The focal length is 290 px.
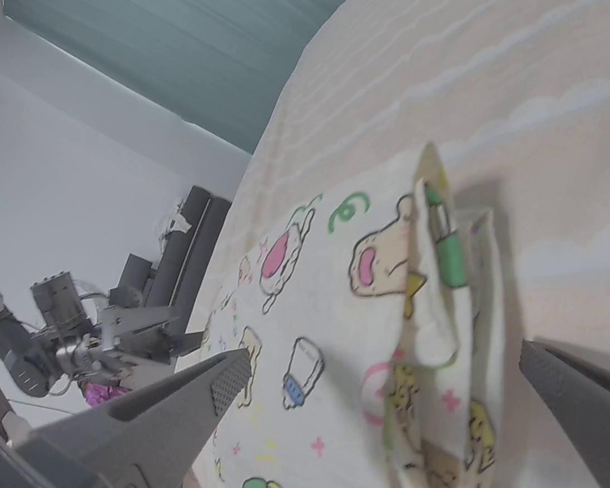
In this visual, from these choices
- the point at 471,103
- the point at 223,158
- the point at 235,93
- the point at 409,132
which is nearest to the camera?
the point at 471,103

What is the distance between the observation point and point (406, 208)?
89 mm

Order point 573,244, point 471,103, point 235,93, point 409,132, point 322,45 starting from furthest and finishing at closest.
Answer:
point 235,93, point 322,45, point 409,132, point 471,103, point 573,244

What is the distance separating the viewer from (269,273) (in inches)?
6.61

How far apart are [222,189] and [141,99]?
97.8 centimetres

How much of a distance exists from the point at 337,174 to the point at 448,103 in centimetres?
13.0

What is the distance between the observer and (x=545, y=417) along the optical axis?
0.215ft

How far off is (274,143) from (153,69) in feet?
5.99

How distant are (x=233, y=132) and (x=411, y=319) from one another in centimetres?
241.4

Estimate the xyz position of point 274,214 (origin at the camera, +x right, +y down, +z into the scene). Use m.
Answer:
(-0.042, -0.040, 0.401)

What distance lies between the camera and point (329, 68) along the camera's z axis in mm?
522

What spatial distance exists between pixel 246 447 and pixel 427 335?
130mm

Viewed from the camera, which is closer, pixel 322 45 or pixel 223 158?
pixel 322 45

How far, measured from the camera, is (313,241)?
13.4 cm

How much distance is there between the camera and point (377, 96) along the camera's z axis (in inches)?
10.51

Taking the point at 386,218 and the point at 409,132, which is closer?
the point at 386,218

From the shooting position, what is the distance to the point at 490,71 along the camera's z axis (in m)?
0.14

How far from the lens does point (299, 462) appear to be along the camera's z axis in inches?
4.24

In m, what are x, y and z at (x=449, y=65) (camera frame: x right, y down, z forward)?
(0.107, -0.139, 0.177)

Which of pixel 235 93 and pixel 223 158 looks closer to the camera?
pixel 235 93

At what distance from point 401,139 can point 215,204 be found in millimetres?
2171

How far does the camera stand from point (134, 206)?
2.03 meters

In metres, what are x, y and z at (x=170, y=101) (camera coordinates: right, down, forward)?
(-1.081, -1.045, 2.022)
